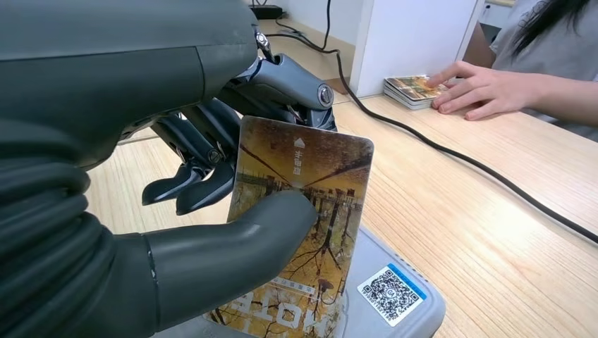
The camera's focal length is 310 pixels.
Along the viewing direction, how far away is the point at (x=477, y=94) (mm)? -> Roughly 327 millimetres from the viewpoint.
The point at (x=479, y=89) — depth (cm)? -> The depth is 32.8 centimetres.
